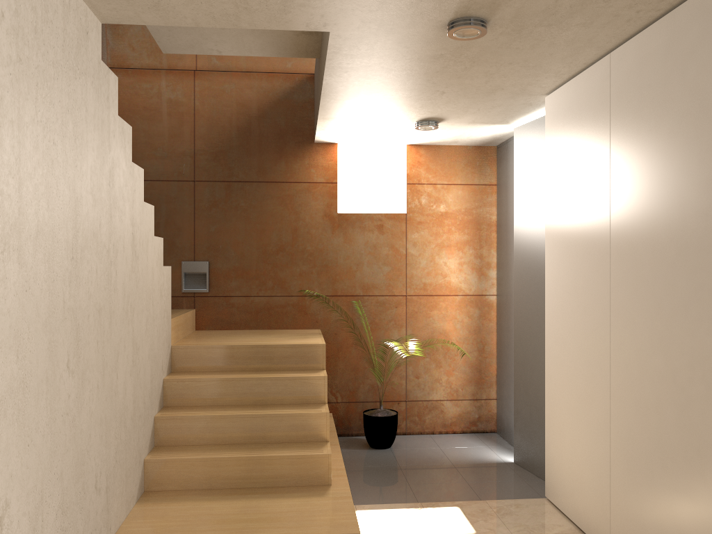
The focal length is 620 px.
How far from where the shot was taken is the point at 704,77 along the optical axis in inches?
91.5

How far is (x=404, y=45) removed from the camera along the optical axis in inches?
117

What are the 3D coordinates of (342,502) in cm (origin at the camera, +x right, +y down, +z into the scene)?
(-7, 126, 329)

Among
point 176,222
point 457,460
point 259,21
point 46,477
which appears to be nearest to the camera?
point 46,477

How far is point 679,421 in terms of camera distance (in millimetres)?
2475

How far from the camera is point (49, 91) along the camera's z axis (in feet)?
7.00

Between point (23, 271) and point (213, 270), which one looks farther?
point (213, 270)

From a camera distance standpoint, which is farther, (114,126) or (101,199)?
(114,126)

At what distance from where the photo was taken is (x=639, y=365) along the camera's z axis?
2.77 m

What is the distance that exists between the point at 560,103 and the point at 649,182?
1087mm

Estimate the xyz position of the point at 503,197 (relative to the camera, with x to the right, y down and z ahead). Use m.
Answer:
(1.26, -0.59, 5.24)

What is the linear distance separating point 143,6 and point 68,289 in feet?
3.90

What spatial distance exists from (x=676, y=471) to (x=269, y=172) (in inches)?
149

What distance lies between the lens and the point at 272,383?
4006 mm

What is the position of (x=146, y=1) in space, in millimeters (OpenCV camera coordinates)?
(-840, -1065, 2470)

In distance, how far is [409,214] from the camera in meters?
5.36

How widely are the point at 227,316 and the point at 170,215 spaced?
97 cm

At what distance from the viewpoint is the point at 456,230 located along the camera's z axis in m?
5.40

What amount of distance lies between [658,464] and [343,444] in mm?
2883

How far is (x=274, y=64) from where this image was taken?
17.6ft

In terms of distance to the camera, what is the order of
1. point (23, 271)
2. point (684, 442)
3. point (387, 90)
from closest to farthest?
1. point (23, 271)
2. point (684, 442)
3. point (387, 90)

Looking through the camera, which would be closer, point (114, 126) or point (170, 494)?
point (114, 126)

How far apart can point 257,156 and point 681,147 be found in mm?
3534
